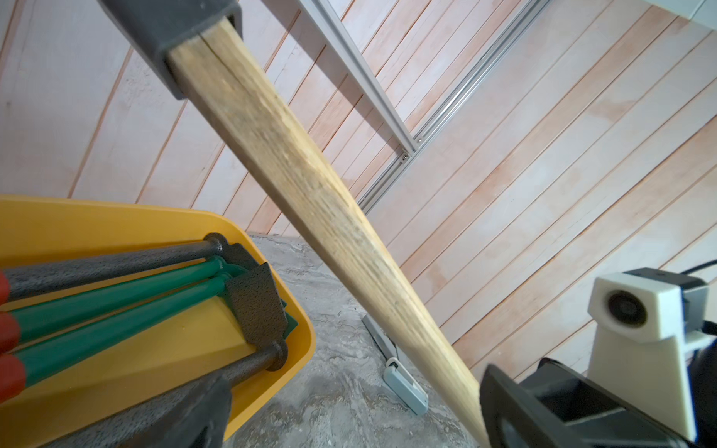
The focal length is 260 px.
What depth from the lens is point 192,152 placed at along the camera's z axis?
39.1cm

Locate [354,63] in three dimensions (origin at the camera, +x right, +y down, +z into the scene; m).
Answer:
(-0.007, -0.244, 0.429)

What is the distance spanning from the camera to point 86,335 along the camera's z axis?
0.646 feet

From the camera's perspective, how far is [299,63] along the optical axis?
41.7 cm

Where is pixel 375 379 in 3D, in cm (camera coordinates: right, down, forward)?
(3.1, 27.6, 48.4)

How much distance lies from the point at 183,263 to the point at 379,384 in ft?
1.268

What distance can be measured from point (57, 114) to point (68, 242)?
0.137 m

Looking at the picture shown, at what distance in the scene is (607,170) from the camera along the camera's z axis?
0.607 meters

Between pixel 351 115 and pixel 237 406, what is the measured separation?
511mm

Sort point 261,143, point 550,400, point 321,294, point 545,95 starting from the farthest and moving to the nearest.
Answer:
point 545,95, point 321,294, point 550,400, point 261,143

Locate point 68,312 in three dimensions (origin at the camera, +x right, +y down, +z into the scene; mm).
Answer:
(-215, 62, 187)

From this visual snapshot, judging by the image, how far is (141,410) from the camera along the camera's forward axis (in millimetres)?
175

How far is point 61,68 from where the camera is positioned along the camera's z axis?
0.256m

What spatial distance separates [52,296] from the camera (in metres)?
0.194

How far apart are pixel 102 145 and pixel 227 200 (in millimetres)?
190

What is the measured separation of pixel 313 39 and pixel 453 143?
0.480 m

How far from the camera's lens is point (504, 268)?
66.7 centimetres

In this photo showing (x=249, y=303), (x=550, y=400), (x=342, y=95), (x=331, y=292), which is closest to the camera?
(x=550, y=400)

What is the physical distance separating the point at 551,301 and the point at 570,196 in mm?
238

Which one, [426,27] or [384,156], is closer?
[426,27]

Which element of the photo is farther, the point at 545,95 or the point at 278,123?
the point at 545,95

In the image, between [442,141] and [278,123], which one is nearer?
[278,123]

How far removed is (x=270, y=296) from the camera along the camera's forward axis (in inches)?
13.23
